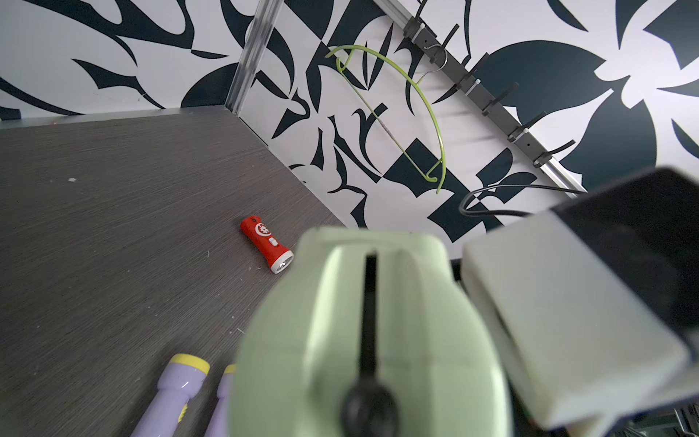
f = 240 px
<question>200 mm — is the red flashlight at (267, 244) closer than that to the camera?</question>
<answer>no</answer>
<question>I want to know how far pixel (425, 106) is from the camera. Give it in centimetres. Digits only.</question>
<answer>60.0</answer>
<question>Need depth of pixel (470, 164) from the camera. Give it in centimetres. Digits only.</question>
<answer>61.0</answer>
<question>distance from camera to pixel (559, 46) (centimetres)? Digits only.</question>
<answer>47.5</answer>
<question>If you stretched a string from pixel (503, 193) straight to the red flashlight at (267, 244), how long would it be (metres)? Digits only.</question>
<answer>0.562</answer>
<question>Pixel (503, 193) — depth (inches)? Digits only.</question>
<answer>23.9</answer>
